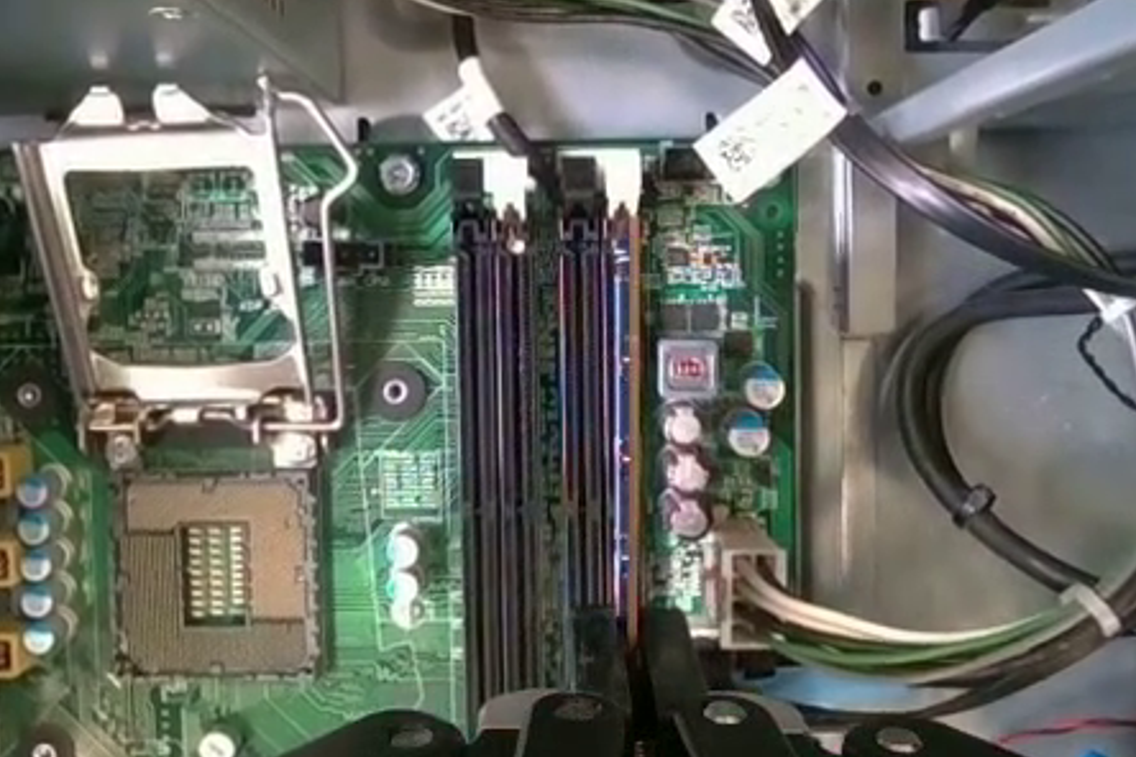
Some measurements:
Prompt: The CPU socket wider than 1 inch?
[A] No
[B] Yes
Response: B

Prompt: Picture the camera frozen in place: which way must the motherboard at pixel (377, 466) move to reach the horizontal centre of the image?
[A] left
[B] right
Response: B

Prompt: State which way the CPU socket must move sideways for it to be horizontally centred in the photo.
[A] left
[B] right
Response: B

